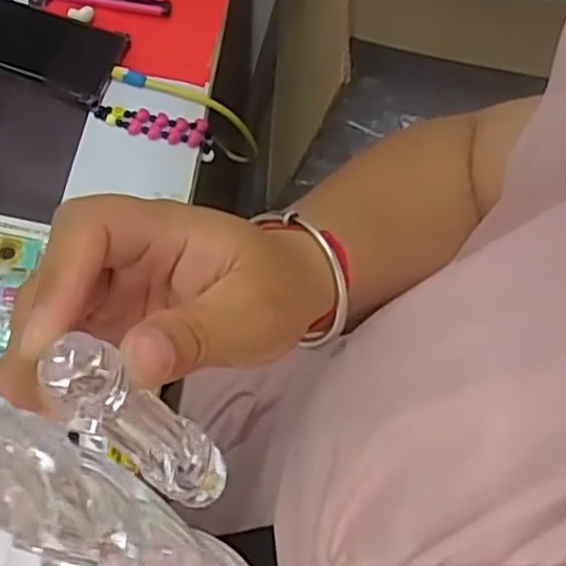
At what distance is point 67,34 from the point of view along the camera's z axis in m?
0.519

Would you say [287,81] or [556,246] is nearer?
[556,246]

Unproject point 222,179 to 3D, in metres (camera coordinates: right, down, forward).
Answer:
(-0.064, -0.107, 0.721)

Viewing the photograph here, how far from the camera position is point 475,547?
0.794 ft

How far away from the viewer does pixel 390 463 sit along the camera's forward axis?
26.7 cm

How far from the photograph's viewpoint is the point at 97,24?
540 mm

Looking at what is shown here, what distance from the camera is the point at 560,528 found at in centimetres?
23.0

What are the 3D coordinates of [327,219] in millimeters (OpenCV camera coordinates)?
(18, -30, 334)

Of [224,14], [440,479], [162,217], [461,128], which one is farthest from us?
[224,14]

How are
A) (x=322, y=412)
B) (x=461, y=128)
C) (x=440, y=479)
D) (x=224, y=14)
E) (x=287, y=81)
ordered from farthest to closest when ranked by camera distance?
1. (x=287, y=81)
2. (x=224, y=14)
3. (x=461, y=128)
4. (x=322, y=412)
5. (x=440, y=479)

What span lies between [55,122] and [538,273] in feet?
1.173

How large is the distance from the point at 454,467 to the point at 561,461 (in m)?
0.032

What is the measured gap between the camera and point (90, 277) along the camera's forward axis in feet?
0.666

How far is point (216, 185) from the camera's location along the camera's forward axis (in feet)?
2.371

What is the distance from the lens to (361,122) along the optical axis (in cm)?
79.4

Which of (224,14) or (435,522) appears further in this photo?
(224,14)

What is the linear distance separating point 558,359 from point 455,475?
48 mm

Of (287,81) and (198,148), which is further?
(287,81)

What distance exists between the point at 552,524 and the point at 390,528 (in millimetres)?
51

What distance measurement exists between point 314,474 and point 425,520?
52 millimetres

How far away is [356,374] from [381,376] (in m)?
0.013

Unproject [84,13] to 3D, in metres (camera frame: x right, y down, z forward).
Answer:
(-0.159, -0.218, 0.536)

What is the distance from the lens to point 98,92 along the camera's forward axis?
0.504m
